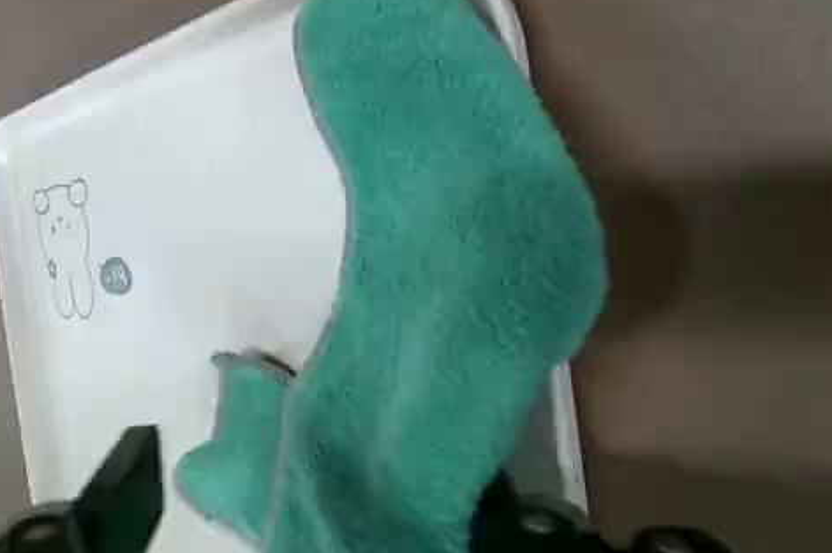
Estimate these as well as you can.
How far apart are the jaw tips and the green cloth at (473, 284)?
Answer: 2.4 in
